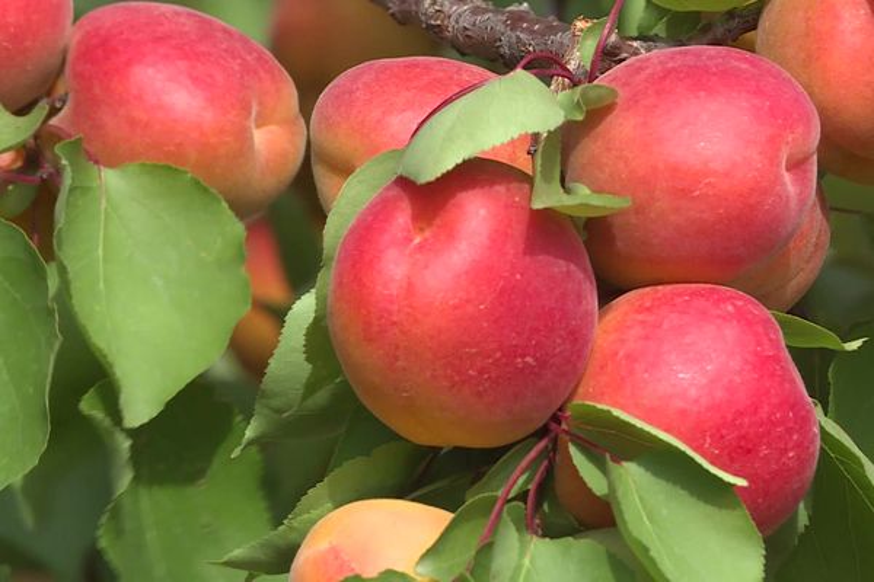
I need the width of the apricot seen at (462, 307). In centimeters, please.
Around 4.9 cm across.
Estimate the distance between the camera and the red stem seen at (512, 485). In centimeters, please.
I'd say 43.2 cm.
Along the viewing direction, how far away is the green leaf seen at (306, 336), in centimeters?
Roughly 46.3 cm from the viewpoint.
